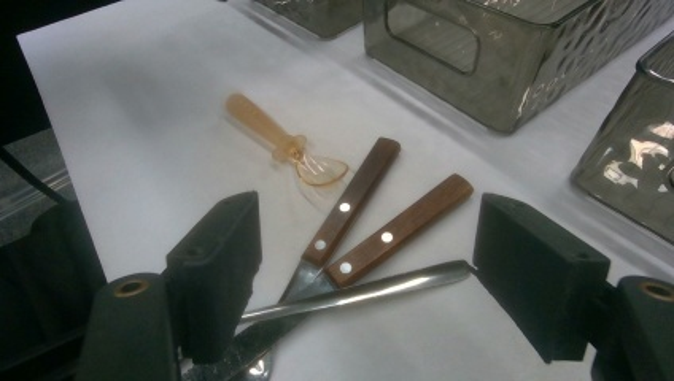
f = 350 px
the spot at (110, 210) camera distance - 22.7 cm.
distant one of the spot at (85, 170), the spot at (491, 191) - The spot at (85, 170).
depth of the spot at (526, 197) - 20.1 cm.
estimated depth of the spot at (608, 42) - 23.4 cm.
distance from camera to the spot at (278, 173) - 23.1 cm.
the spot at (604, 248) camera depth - 17.7 cm.
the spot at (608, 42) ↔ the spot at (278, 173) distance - 24.2 cm.
